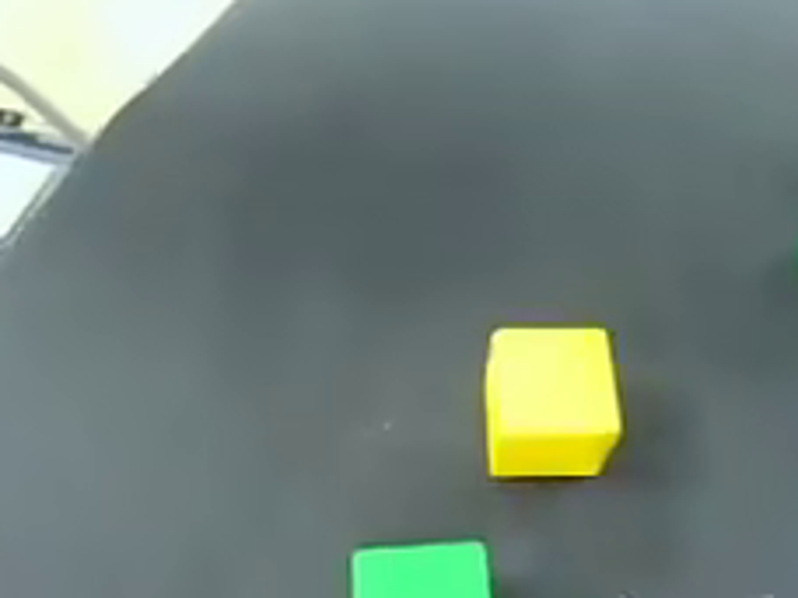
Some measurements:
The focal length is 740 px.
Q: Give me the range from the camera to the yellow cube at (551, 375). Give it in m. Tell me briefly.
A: Along the camera's viewing axis, the yellow cube at (551, 375) is 0.185 m out.
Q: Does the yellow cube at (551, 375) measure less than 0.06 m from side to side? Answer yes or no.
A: yes
